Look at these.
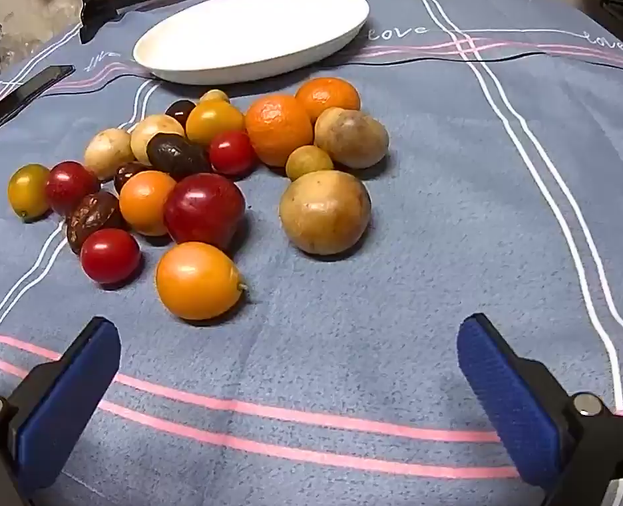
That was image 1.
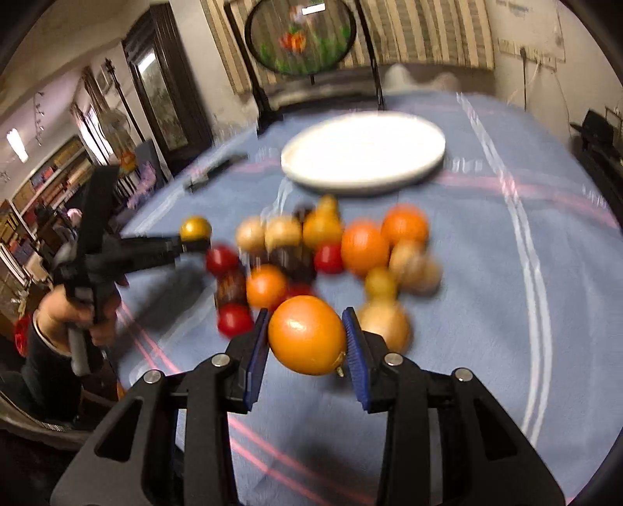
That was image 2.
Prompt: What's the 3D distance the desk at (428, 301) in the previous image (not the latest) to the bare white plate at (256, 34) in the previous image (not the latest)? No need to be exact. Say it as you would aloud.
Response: thirty-eight centimetres

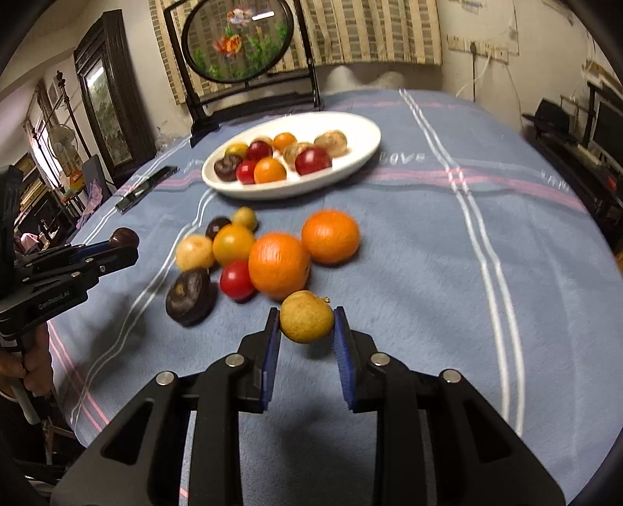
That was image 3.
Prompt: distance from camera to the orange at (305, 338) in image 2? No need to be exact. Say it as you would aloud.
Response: ten centimetres

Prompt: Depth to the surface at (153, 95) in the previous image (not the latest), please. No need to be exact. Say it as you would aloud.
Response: one hundred twenty-four centimetres

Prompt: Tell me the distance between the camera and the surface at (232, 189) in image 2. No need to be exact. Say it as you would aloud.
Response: forty centimetres

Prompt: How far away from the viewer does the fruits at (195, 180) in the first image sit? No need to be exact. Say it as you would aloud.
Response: twenty centimetres

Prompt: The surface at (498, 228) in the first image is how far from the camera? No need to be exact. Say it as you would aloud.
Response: twenty centimetres

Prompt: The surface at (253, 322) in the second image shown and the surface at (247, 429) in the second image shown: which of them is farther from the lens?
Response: the surface at (253, 322) in the second image shown

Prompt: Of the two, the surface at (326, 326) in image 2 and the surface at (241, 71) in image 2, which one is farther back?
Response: the surface at (241, 71) in image 2

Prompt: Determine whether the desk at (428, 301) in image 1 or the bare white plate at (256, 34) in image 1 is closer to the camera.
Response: the desk

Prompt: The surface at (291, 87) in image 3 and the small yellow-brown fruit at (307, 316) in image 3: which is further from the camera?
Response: the surface at (291, 87) in image 3

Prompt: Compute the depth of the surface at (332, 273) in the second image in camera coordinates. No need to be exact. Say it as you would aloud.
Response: twenty-one centimetres

